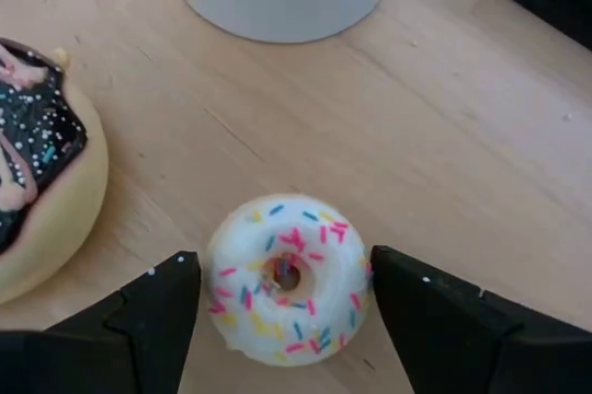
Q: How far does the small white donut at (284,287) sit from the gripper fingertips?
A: 0.013 m.
